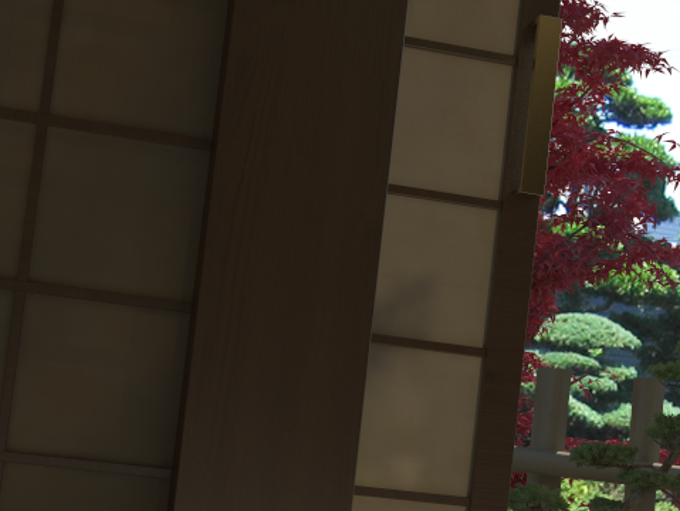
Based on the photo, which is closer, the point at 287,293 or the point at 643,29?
the point at 287,293

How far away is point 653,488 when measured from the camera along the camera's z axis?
4.17 m

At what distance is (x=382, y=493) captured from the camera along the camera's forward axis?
203 centimetres

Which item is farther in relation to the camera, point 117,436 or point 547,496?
point 547,496

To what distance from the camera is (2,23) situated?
1.88 meters

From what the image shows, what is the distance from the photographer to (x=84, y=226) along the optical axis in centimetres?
187

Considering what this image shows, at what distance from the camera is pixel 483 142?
2148mm

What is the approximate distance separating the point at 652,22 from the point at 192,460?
7.90m

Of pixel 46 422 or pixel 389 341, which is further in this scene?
pixel 389 341

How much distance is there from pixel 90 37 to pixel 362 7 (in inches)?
16.1

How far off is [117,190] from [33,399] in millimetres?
334

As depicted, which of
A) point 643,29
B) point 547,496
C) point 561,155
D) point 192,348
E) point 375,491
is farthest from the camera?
point 643,29

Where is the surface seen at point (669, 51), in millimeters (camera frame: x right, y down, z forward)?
(2312, -1423, 9022)

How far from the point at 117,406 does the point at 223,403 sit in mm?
174

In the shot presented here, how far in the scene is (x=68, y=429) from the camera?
184 centimetres

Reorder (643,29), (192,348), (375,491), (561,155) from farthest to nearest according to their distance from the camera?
(643,29) > (561,155) > (375,491) > (192,348)

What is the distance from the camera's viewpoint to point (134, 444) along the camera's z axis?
1.85 meters

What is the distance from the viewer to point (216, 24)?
1.95m

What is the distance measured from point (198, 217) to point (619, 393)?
7.16 m

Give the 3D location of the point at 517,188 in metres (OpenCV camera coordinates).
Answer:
(0.30, -0.11, 2.14)

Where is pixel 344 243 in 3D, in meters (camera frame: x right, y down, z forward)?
(0.01, -0.02, 1.86)

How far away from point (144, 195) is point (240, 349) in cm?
29

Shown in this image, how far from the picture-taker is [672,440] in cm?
418
